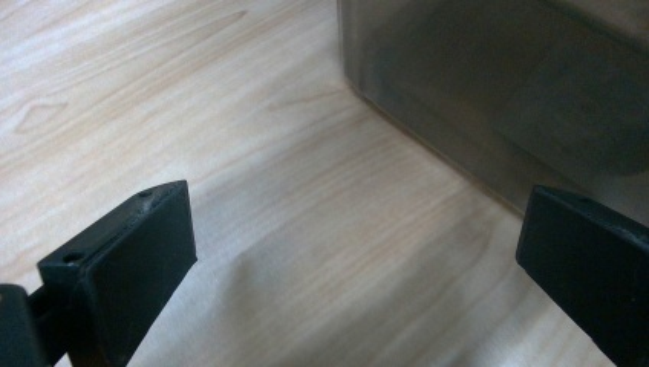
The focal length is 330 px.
what depth is the surface at column 459, row 265 at
Give it in centimetres.
11.8 cm
Nearer to camera: the surface at column 577, row 331, or the surface at column 88, row 100?
The surface at column 577, row 331
What's the range from the camera to the surface at column 138, row 298 (centimetres)?
6.6 cm
